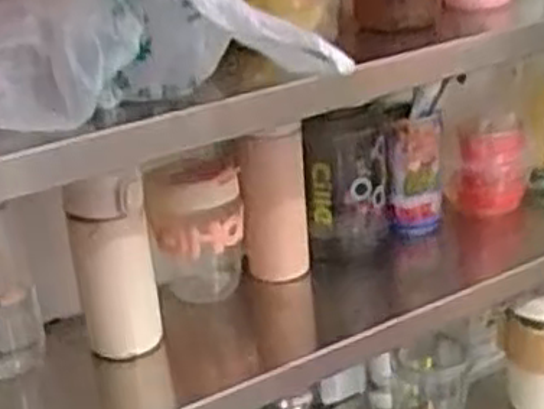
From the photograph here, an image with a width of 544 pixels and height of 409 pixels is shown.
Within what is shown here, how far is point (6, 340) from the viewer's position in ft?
2.648

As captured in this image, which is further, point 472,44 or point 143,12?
point 472,44

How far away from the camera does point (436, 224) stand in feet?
3.288

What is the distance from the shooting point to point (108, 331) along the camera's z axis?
0.774 metres

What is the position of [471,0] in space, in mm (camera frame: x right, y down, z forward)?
(175, -178, 857)

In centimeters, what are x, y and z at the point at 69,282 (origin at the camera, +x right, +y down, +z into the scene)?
(-17.8, 6.9, 83.8)

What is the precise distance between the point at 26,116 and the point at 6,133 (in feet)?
0.057

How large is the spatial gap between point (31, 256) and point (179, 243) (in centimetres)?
12.7

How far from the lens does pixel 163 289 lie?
3.013 feet

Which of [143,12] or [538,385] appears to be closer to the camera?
[143,12]

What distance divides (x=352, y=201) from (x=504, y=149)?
0.186 m

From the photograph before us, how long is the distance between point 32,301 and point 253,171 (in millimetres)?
225

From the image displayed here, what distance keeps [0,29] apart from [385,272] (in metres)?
0.443

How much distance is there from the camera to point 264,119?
0.677 m

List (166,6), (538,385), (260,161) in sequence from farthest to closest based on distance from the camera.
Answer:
(538,385), (260,161), (166,6)

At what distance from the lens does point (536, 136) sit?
3.300 ft

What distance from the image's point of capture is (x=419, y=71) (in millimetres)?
747

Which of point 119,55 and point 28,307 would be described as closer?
point 119,55

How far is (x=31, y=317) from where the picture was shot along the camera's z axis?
2.630 ft

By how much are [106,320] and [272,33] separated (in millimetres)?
296

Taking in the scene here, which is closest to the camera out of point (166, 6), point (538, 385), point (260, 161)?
point (166, 6)

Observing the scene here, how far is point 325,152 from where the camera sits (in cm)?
88.6

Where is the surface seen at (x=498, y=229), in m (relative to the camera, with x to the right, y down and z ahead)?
(0.244, 0.027, 1.025)
